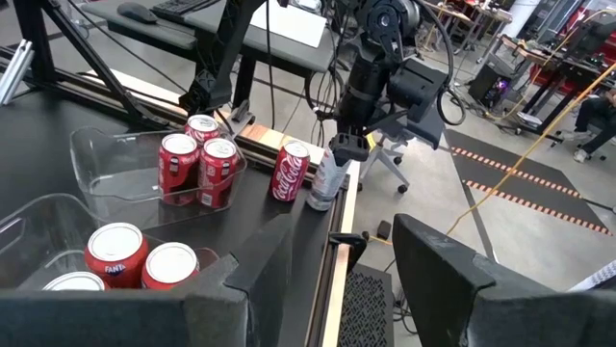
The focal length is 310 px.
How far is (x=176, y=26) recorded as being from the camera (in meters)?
1.037

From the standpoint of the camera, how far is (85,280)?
317 millimetres

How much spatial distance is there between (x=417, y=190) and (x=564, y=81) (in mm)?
3091

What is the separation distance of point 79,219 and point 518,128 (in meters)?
4.828

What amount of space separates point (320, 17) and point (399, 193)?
1441 mm

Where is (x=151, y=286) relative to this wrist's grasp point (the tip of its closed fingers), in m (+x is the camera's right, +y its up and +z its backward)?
(-0.190, -0.107, -0.234)

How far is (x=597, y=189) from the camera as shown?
344.0 cm

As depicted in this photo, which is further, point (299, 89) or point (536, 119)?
point (536, 119)

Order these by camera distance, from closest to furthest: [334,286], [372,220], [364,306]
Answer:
[334,286] → [364,306] → [372,220]

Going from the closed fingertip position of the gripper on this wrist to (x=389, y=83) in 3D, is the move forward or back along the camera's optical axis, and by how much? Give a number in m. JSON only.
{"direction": "forward", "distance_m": 0.342}

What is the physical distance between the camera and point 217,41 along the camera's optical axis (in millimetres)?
587

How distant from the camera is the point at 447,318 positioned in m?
0.071

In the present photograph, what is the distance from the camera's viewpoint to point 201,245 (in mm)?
538

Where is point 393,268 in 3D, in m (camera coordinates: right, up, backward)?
(0.442, -0.524, -1.725)

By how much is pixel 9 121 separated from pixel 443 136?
11.055ft

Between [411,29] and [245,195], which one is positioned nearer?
[411,29]

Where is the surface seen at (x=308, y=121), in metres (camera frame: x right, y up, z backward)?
(-0.040, 0.430, -2.605)

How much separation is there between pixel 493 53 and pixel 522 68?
1.812ft

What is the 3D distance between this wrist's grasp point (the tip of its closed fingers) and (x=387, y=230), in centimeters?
189.6

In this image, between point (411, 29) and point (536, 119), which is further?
point (536, 119)

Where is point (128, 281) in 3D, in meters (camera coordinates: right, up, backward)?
(-0.215, -0.126, -0.360)

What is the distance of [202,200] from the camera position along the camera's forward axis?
558mm

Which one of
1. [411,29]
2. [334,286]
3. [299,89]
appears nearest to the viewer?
[411,29]

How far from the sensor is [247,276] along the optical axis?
6.4 cm

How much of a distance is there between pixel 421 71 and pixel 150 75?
2.493 meters

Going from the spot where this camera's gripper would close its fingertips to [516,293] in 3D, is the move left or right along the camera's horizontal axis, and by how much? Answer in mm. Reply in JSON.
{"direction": "right", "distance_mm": 27}

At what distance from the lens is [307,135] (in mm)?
2450
